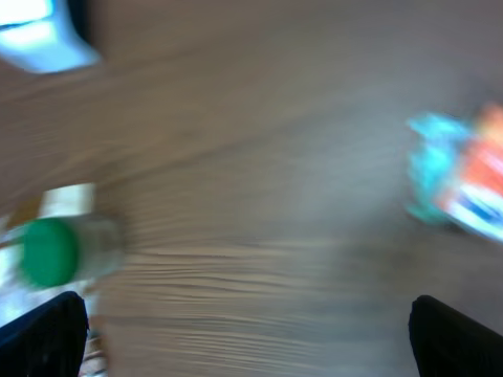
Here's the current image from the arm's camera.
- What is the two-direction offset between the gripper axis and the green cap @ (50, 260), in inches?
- Left 7.2 inches / down 4.4 inches
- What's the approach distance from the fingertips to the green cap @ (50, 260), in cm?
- 17.3 centimetres
